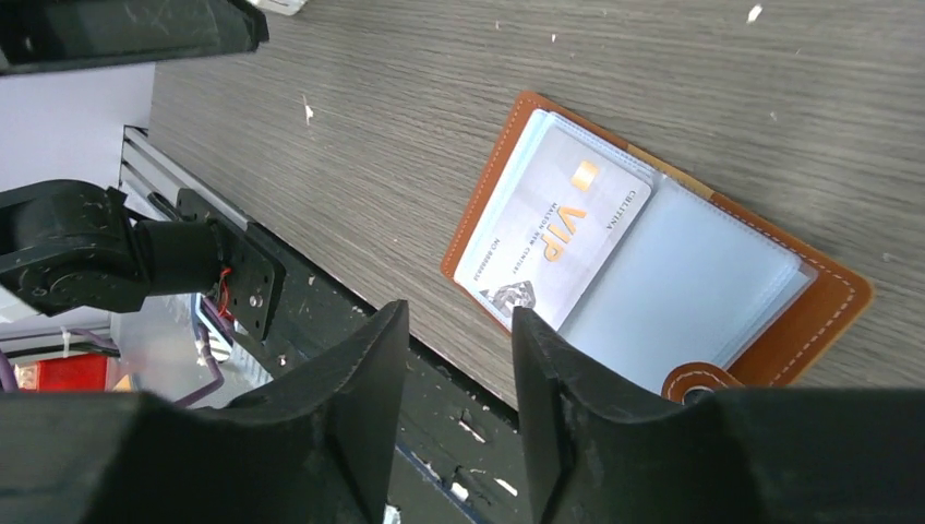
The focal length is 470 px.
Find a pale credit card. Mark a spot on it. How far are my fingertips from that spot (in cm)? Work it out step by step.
Where the fingertips would meet: at (455, 317), depth ≈ 14.9 cm
Pale credit card: at (538, 251), depth ≈ 21.1 cm
Ahead = object depth - fingertip depth = 21.1 - 14.9 = 6.2 cm
Right of the fingertips ≈ 3.6 cm
Down from the fingertips ≈ -2.2 cm
Total distance = √(ahead² + right² + down²) = √(6.2² + 3.6² + (-2.2)²) = 7.5 cm
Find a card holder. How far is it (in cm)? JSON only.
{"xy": [801, 333], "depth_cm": 13.6}
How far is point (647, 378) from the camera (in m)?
0.17
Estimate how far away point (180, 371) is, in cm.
49.9
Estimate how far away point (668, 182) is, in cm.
17.4
